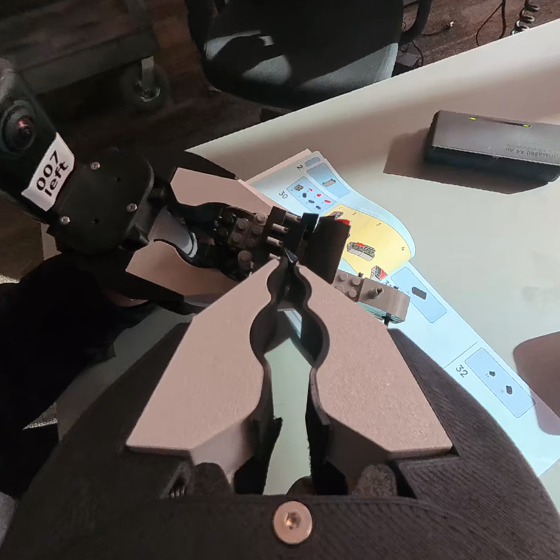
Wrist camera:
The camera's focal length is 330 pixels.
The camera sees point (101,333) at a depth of 28.2 centimeters.
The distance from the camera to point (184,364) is 8.2 centimeters.
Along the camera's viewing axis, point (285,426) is 26.6 centimeters out.
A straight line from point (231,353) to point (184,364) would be 1.2 centimeters long.
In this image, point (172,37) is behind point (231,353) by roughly 183.7 centimeters.
